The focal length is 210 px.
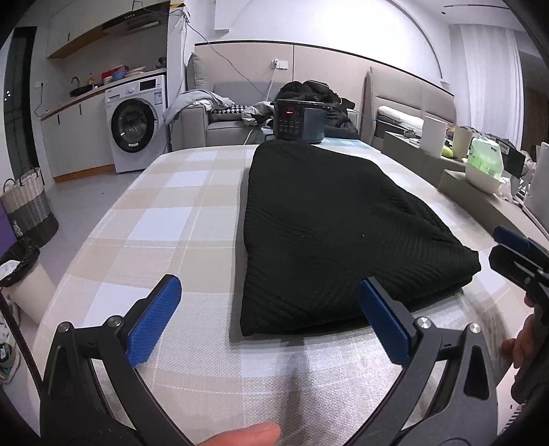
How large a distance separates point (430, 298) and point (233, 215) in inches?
10.92

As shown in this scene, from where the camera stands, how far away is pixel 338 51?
80.26 inches

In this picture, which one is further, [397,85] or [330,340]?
[397,85]

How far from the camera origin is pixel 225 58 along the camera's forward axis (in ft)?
6.326

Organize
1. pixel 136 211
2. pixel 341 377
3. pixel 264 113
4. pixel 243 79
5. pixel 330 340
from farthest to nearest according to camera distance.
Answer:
pixel 243 79 > pixel 264 113 > pixel 136 211 > pixel 330 340 > pixel 341 377

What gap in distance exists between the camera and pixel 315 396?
106 mm

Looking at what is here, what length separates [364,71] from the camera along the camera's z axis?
85.37 inches

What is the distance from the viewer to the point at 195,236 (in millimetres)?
256

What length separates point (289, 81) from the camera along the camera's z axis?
2.153 meters

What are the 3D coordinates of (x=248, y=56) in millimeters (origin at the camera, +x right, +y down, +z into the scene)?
(-245, -1889, 1951)

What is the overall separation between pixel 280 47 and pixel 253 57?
1.190ft

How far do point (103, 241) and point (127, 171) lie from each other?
2178mm

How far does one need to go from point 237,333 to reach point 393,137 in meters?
1.028

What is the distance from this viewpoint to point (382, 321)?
0.080 meters

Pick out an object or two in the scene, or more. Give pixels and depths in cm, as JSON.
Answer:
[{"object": "tabletop", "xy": [165, 220], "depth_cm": 28.4}]

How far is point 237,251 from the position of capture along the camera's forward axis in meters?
0.236

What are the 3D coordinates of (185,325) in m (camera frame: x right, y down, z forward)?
(-0.070, 0.090, 0.153)

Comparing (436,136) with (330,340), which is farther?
(436,136)
